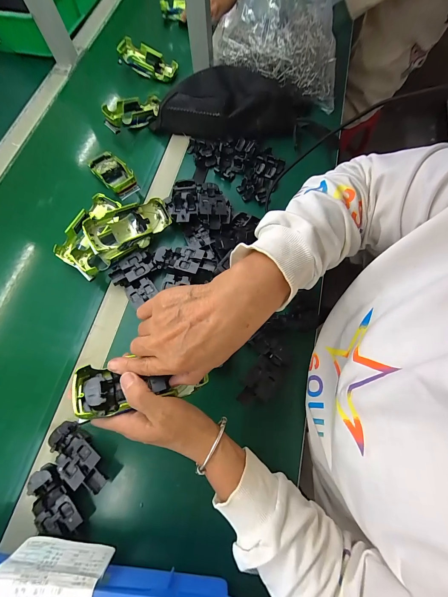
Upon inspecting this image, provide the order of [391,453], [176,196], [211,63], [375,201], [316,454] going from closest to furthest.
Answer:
[391,453], [375,201], [316,454], [176,196], [211,63]

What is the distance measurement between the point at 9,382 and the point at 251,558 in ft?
1.593

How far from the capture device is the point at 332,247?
0.255 meters

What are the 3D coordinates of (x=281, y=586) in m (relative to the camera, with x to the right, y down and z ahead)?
(0.052, 0.263, 0.238)

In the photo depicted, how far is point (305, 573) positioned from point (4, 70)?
3.591 ft

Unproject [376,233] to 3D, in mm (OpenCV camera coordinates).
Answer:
(178, -76, 305)

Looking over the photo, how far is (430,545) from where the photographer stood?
0.158 metres

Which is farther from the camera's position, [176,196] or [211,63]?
[211,63]

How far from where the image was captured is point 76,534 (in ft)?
1.010

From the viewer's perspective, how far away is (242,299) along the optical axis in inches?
8.72

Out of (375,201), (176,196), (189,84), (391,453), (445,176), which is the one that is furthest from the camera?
(189,84)

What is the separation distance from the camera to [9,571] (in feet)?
0.834

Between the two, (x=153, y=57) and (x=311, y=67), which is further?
(x=153, y=57)

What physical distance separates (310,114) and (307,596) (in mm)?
727

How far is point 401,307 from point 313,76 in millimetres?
536

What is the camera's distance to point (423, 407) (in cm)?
17.3

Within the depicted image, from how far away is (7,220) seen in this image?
1.610 feet

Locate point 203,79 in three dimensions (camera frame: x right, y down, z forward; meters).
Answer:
(-0.040, -0.421, 0.502)

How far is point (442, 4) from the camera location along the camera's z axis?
2.228ft

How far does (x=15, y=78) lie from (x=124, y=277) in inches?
25.72

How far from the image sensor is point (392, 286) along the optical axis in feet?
0.820

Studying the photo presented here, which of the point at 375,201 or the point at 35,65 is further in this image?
the point at 35,65

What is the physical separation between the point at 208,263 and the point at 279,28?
1.657 ft
